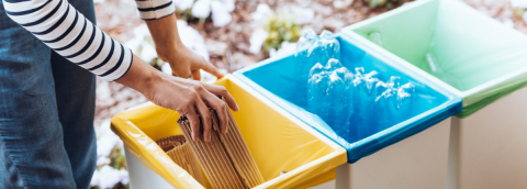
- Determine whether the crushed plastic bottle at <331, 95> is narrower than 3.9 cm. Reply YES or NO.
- NO
